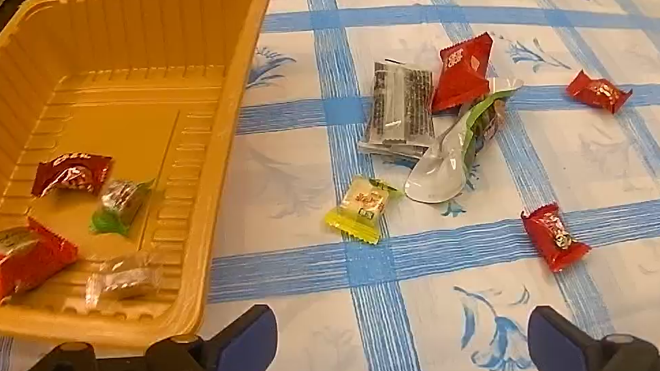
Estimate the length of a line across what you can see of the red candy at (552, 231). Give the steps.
Actual size ≈ 3.7 cm
Endpoints: (538, 209), (572, 262)
Apparent size = √((572 − 538)² + (262 − 209)²) = 63 px
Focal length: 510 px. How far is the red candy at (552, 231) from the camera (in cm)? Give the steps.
Depth = focal length × actual size ÷ apparent size = 510 × 3.7 ÷ 63 = 30.0 cm
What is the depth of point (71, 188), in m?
0.281
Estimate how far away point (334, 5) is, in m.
0.434
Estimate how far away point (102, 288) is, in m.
0.234
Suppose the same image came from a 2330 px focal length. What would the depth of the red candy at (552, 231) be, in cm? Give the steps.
Depth = focal length × actual size ÷ apparent size = 2330 × 3.7 ÷ 63 = 136.8 cm
